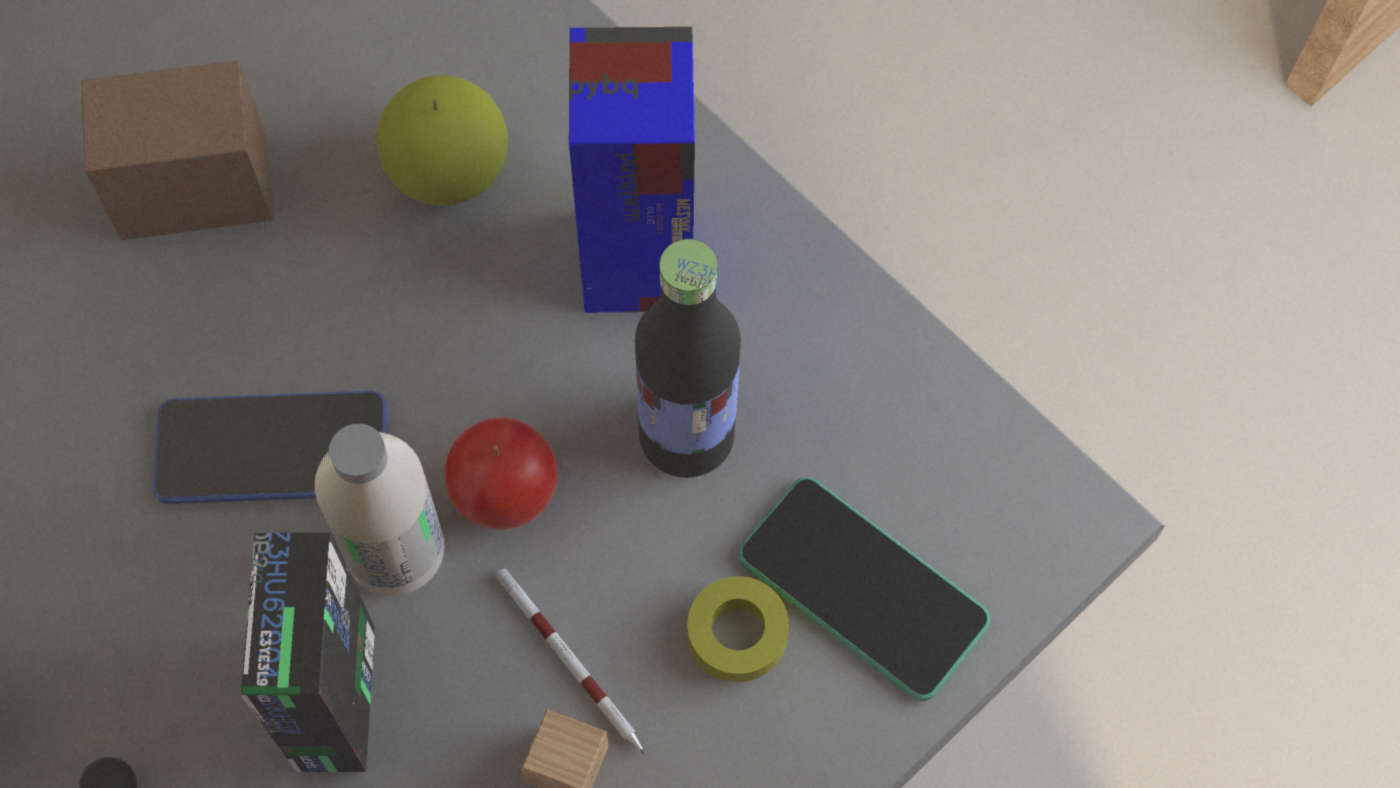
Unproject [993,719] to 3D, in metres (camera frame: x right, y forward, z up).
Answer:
(0.288, 2.024, -0.319)

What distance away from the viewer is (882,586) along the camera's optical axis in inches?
49.05

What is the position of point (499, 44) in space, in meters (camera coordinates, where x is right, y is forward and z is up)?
(-0.136, 1.406, 0.238)

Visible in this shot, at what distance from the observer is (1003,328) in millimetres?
2193

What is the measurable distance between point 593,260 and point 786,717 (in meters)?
0.298

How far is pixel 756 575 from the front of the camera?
1252 mm

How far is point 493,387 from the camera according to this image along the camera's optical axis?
130.4cm

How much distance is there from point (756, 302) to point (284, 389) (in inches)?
12.00

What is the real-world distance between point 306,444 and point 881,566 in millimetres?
362

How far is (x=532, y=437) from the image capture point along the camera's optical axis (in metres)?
1.233

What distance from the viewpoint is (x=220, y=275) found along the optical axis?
4.377 feet

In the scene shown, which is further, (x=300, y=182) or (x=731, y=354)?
(x=300, y=182)

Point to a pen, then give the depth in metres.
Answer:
(569, 658), 1.226 metres

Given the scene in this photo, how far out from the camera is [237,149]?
1.267 meters

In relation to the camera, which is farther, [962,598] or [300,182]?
[300,182]

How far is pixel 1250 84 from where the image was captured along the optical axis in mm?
2317

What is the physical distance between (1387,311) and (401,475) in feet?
4.593

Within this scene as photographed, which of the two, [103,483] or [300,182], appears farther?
[300,182]
